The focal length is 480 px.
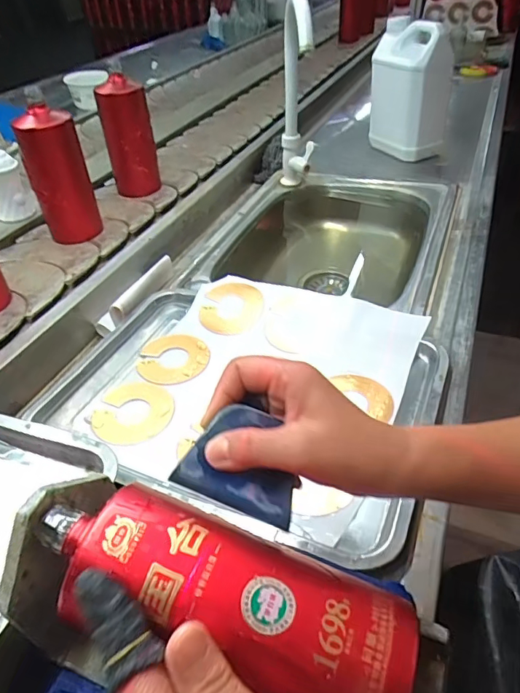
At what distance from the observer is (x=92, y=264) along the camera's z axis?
2.337 ft

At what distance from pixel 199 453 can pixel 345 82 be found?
4.410ft

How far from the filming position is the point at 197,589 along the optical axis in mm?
238

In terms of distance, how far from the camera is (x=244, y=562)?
0.827 ft

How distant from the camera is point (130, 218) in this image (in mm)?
827

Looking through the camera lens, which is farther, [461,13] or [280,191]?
[461,13]

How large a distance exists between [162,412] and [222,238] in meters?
0.371

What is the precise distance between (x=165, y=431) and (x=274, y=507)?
22.1 cm

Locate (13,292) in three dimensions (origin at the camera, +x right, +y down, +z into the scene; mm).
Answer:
(-341, -75, 670)

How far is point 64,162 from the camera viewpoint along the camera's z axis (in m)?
0.706

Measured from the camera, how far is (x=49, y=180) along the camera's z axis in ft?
2.325

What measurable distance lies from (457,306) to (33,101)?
2.104ft

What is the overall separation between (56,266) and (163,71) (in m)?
1.623

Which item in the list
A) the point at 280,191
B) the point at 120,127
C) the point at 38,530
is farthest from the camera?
the point at 280,191

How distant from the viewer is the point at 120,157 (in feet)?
2.896

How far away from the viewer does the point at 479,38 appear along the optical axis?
1.755 metres

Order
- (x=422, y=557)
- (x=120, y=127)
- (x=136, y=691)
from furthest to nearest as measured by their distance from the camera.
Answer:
(x=120, y=127) > (x=422, y=557) > (x=136, y=691)

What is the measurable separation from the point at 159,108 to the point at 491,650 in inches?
55.78

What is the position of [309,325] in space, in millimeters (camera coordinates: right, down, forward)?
(60, -25, 581)

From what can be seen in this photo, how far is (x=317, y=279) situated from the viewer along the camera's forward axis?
0.797 meters

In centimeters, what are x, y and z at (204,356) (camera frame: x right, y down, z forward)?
(-6.5, 1.1, 56.4)

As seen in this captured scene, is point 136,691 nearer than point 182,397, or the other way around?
point 136,691

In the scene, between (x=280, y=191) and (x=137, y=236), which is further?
(x=280, y=191)
